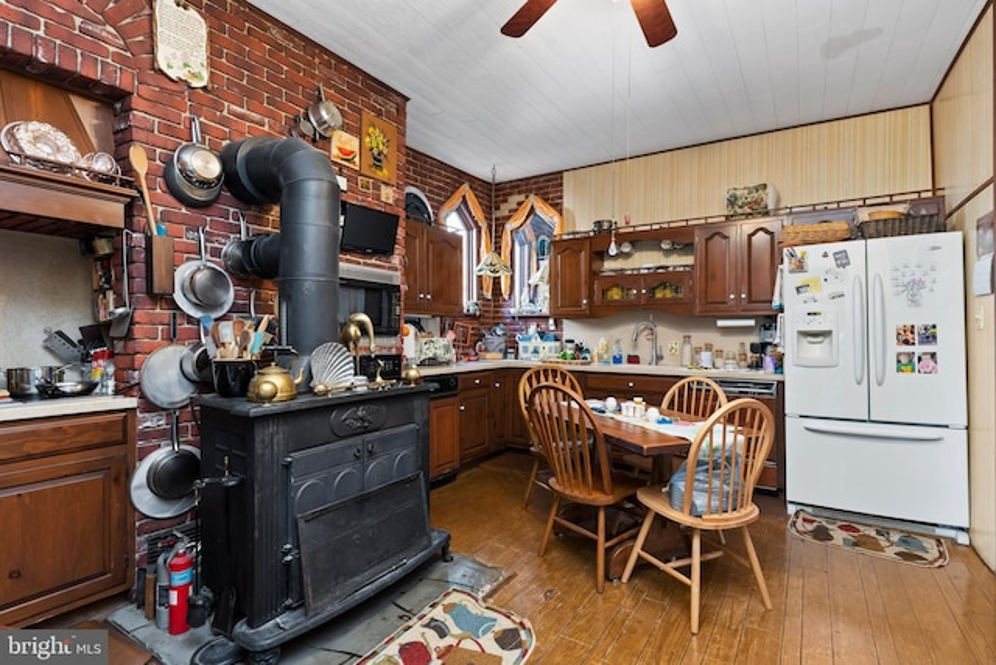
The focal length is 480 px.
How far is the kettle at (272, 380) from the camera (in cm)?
184.2
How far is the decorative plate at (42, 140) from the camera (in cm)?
198.2
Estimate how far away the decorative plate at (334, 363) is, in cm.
208.4
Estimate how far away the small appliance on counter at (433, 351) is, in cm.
405.5
